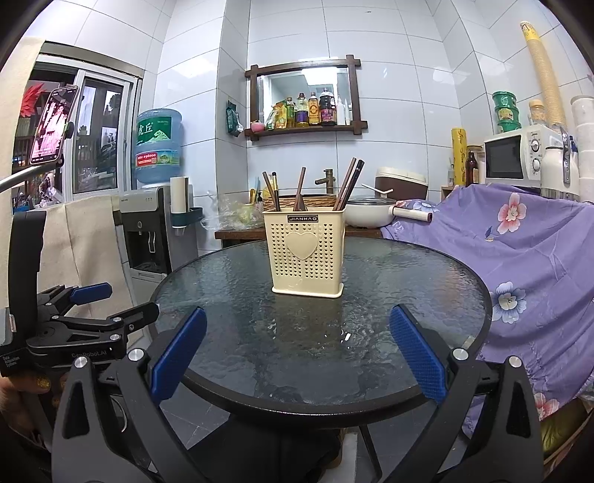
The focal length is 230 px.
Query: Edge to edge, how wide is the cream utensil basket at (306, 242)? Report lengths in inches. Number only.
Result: 5.2
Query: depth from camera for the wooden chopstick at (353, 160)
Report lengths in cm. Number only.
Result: 41.8
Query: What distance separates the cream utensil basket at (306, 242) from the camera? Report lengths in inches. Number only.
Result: 15.3
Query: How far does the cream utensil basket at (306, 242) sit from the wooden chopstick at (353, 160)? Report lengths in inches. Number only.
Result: 7.4
